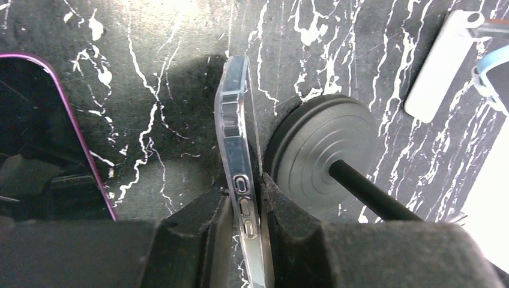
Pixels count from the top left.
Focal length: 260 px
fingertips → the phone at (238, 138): 0.05 metres.
